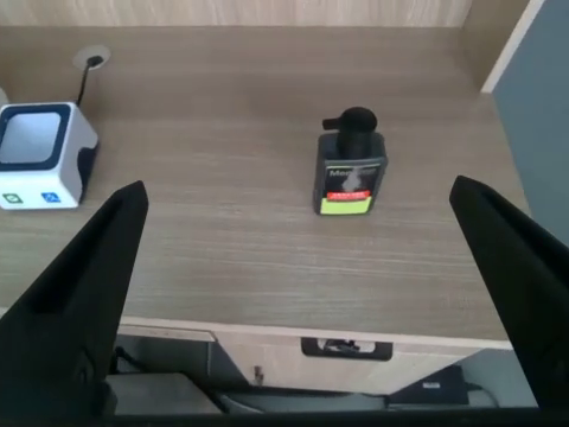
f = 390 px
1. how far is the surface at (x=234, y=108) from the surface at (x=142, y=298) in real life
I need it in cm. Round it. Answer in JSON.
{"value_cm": 29}
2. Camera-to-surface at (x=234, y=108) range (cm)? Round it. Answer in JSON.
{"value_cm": 54}
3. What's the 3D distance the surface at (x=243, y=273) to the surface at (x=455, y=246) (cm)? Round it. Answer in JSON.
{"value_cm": 24}
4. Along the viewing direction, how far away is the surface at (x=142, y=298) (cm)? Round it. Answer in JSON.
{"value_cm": 40}
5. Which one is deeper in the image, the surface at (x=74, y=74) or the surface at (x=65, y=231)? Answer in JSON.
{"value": "surface at (x=74, y=74)"}
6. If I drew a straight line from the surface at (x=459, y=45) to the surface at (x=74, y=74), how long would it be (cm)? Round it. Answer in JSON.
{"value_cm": 60}
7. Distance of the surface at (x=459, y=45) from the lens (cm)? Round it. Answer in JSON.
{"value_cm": 60}
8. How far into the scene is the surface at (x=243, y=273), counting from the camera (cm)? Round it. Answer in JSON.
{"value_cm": 42}
